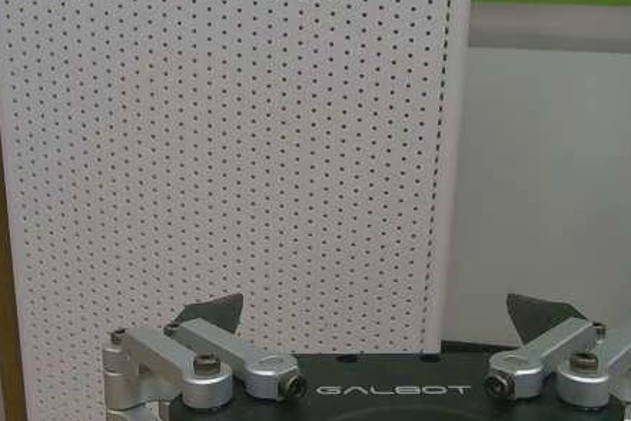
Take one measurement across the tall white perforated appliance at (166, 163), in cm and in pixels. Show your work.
True span ~ 53.5 cm
Endpoints: (6, 163), (454, 163)
Apparent span = 454 - 6 = 448 px
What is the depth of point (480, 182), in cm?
114.2
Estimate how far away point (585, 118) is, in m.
1.088
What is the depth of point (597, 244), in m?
1.140
